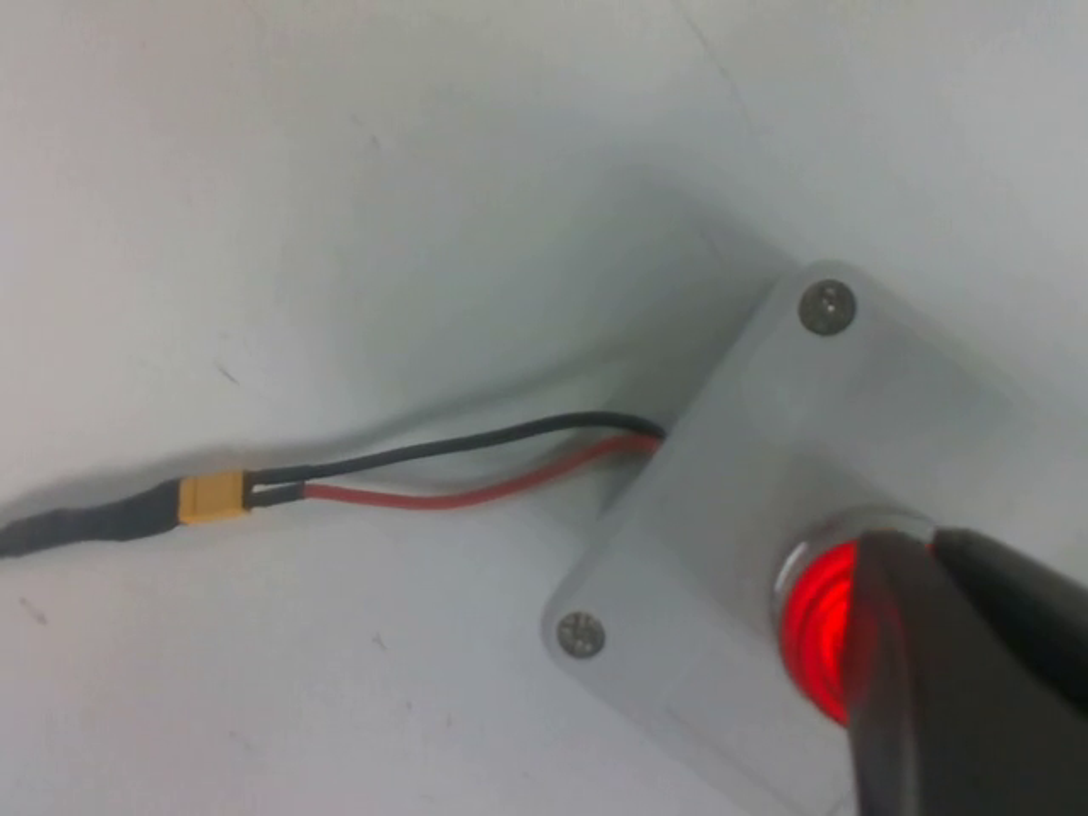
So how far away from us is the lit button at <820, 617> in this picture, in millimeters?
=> 127 mm, roughly.
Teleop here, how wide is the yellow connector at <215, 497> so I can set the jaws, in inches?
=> About 0.4 in.
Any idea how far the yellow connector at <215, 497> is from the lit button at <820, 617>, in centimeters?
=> Looks like 14.3 cm.
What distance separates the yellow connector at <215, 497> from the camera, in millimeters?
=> Approximately 224 mm.
